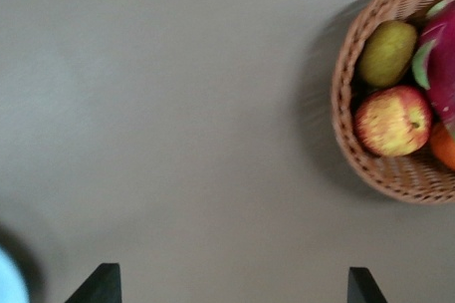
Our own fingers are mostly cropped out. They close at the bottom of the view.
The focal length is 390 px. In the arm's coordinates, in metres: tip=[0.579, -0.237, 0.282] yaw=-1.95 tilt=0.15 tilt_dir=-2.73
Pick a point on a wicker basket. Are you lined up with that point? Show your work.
Wicker basket: at (416, 178)
Going straight down, the gripper lands at: (223, 149)
Gap right in the image ≈ 0.214 m
Gap up in the image ≈ -0.034 m
Image right, in the arm's axes = (cos(yaw), sin(yaw)) = (cos(-1.95), sin(-1.95)) = (-0.370, -0.929)
Image up, in the arm's axes = (-sin(yaw), cos(yaw)) = (0.929, -0.370)
Move = gap right * image right + gap up * image up = 0.214 * (-0.370, -0.929) + (-0.034) * (0.929, -0.370) = (-0.111, -0.186) m
New position = tip + move = (0.579, -0.237) + (-0.111, -0.186) = (0.468, -0.423) m
Distance to move = sqrt((-0.111)^2 + (-0.186)^2) = 0.217 m
Lined up (within 0.02 m)? 0.217 >= 0.02, so no
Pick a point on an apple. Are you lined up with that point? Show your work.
Apple: at (393, 118)
Going straight down, the gripper lands at: (223, 149)
Gap right in the image ≈ 0.163 m
Gap up in the image ≈ 0.042 m
Image right, in the arm's axes = (cos(yaw), sin(yaw)) = (cos(-1.95), sin(-1.95)) = (-0.370, -0.929)
Image up, in the arm's axes = (-sin(yaw), cos(yaw)) = (0.929, -0.370)
Move = gap right * image right + gap up * image up = 0.163 * (-0.370, -0.929) + 0.042 * (0.929, -0.370) = (-0.021, -0.167) m
New position = tip + move = (0.579, -0.237) + (-0.021, -0.167) = (0.558, -0.404) m
Distance to move = sqrt((-0.021)^2 + (-0.167)^2) = 0.168 m
Lined up (within 0.02 m)? 0.168 >= 0.02, so no
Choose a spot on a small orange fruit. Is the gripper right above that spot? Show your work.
Small orange fruit: at (445, 149)
Going straight down, the gripper lands at: (223, 149)
Gap right in the image ≈ 0.235 m
Gap up in the image ≈ 0.003 m
Image right, in the arm's axes = (cos(yaw), sin(yaw)) = (cos(-1.95), sin(-1.95)) = (-0.370, -0.929)
Image up, in the arm's axes = (-sin(yaw), cos(yaw)) = (0.929, -0.370)
Move = gap right * image right + gap up * image up = 0.235 * (-0.370, -0.929) + 0.003 * (0.929, -0.370) = (-0.084, -0.219) m
New position = tip + move = (0.579, -0.237) + (-0.084, -0.219) = (0.495, -0.456) m
Distance to move = sqrt((-0.084)^2 + (-0.219)^2) = 0.235 m
Lined up (within 0.02 m)? 0.235 >= 0.02, so no
